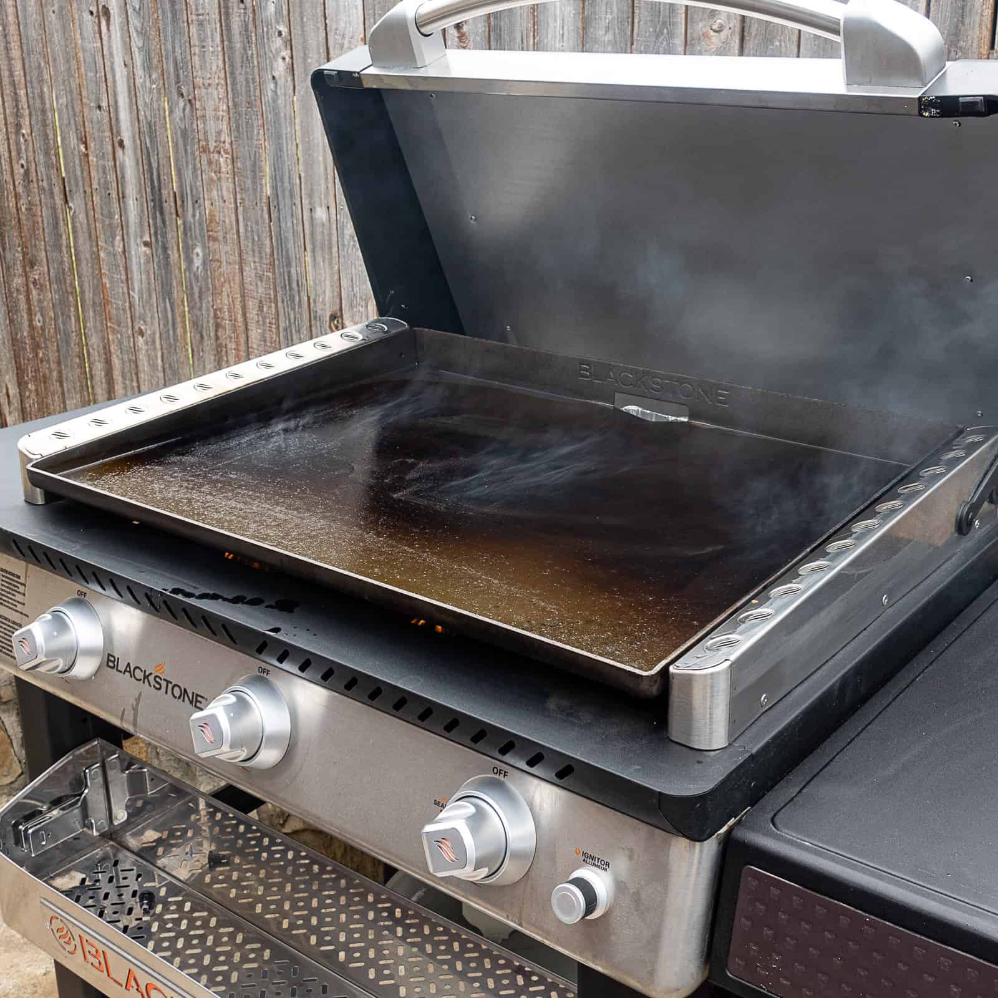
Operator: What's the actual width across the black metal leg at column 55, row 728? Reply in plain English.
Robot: The width of the black metal leg at column 55, row 728 is 0.08 metres.
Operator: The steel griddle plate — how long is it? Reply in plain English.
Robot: Based on the photo, the length of the steel griddle plate is estimated at 0.68 metres.
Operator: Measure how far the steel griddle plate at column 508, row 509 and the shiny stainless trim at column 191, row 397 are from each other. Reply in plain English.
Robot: As the crow flies, the steel griddle plate at column 508, row 509 to the shiny stainless trim at column 191, row 397 is 0.38 metres.
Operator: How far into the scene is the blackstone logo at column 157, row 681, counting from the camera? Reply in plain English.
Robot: The depth of the blackstone logo at column 157, row 681 is 1.44 metres.
